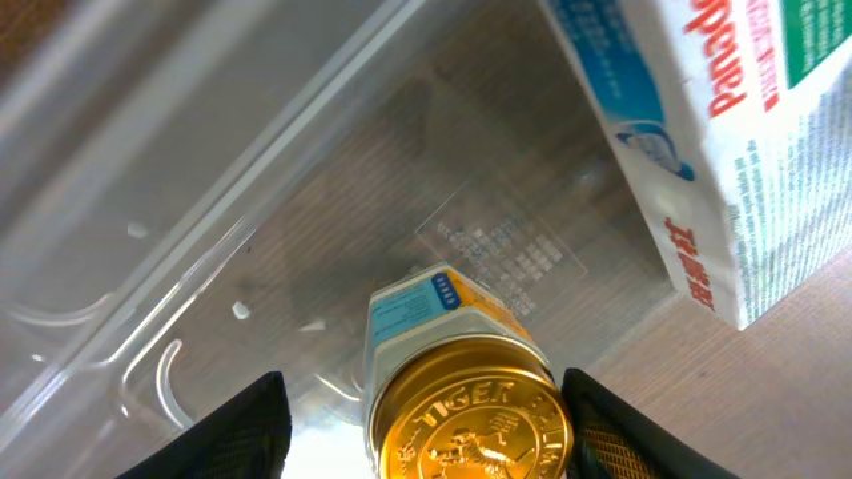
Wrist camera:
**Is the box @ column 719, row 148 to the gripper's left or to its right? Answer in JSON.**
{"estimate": "right"}

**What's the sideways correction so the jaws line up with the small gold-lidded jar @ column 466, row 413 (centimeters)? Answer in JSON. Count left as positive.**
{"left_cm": -0.8}

